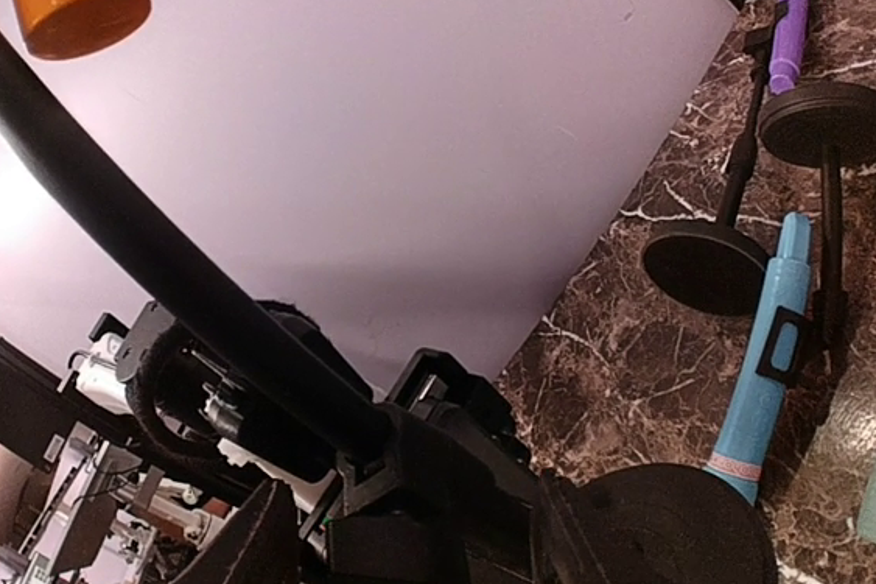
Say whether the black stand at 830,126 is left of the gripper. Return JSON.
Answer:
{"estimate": false}
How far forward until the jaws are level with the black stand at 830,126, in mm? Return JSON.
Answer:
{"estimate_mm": 225}
